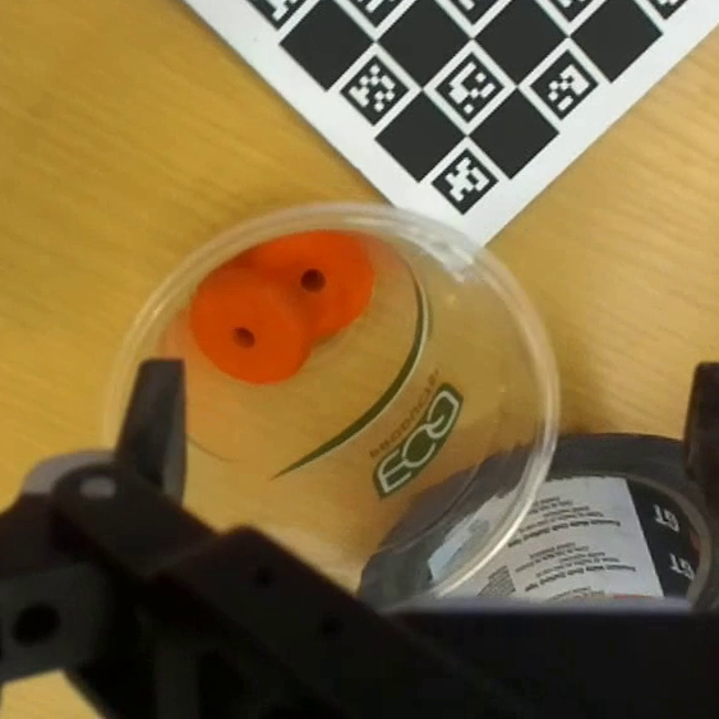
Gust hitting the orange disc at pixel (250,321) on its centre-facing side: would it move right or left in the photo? left
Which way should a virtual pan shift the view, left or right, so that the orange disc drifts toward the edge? right
